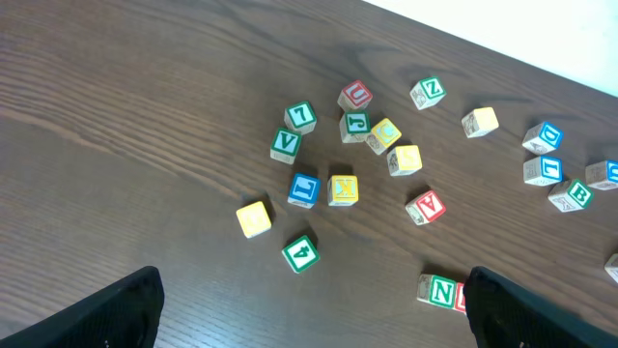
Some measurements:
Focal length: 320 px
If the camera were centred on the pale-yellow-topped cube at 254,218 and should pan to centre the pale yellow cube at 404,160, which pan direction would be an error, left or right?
left
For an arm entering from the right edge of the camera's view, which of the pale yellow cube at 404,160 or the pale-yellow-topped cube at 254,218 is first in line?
the pale yellow cube
